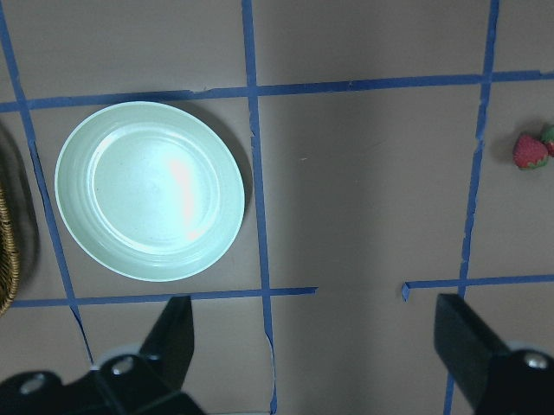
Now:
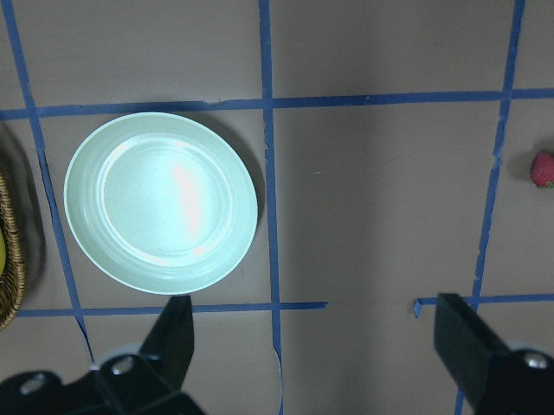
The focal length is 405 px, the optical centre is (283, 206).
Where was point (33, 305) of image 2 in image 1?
[28, 295]
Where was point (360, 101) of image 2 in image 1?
[343, 87]
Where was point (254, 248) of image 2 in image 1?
[243, 235]
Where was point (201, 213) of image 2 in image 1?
[190, 201]
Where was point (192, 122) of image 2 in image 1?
[178, 111]
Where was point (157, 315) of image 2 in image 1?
[150, 303]
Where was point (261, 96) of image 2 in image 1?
[246, 84]
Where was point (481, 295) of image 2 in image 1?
[468, 277]
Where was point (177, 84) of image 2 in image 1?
[162, 74]
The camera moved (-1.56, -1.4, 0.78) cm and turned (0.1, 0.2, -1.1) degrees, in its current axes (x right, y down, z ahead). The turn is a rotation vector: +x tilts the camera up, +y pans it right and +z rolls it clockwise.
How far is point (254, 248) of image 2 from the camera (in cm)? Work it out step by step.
In image 1: (243, 235)
Lens distortion: small
Without the rotation = (243, 235) rotated by (-0.1, -0.2, 1.1) degrees = (241, 235)
Parallax in x = 241 - 254 = -13 px
Pixels from centre = 241 - 283 = -42 px
Depth = (focal length · move right - pixels from centre · move ahead) / parallax = (405 · (-1.56) - (-42) · 0.78) / (-13) = (-631.8 - (-32.76)) / (-13) = -599.04 / (-13) = 46.1 cm
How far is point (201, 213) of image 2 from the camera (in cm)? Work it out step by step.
In image 1: (190, 201)
Lens distortion: small
Without the rotation = (190, 201) rotated by (-0.1, -0.2, 1.1) degrees = (189, 200)
Parallax in y = 200 - 213 = -13 px
Pixels from centre = 200 - 206 = -6 px
Depth = (focal length · move down - pixels from centre · move ahead) / parallax = (405 · (-1.4) - (-6) · 0.78) / (-13) = (-567 - (-4.68)) / (-13) = -562.32 / (-13) = 43.3 cm
